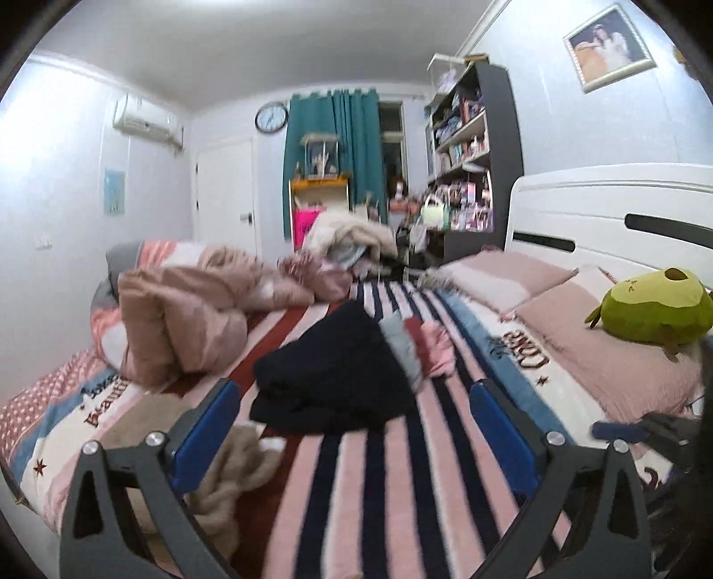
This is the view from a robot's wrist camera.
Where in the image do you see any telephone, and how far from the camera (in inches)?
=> not in the image
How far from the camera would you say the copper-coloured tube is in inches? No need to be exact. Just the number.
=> not in frame
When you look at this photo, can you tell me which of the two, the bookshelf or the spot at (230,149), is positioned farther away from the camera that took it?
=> spot at (230,149)
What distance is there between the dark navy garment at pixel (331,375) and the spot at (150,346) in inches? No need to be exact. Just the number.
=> 16
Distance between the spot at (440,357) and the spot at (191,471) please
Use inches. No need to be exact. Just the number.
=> 25
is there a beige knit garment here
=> yes
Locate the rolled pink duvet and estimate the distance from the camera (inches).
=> (187,316), 21 inches
